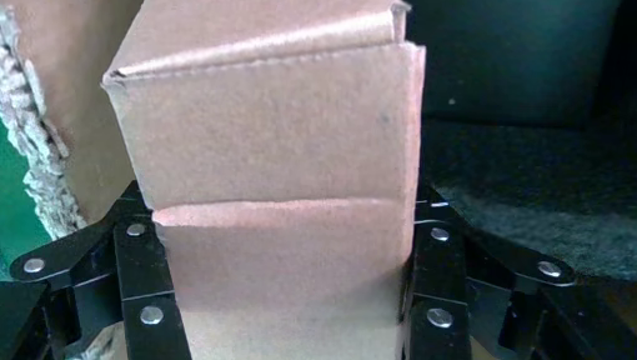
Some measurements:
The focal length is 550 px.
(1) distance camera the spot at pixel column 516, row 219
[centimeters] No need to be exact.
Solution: 32
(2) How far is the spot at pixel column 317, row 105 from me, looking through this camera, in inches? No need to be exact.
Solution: 4
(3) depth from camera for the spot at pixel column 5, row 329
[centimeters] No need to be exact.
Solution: 9
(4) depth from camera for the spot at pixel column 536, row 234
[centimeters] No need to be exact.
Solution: 32
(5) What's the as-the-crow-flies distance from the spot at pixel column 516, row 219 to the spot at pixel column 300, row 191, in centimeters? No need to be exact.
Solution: 23
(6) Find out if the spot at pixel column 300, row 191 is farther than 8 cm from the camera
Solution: Yes
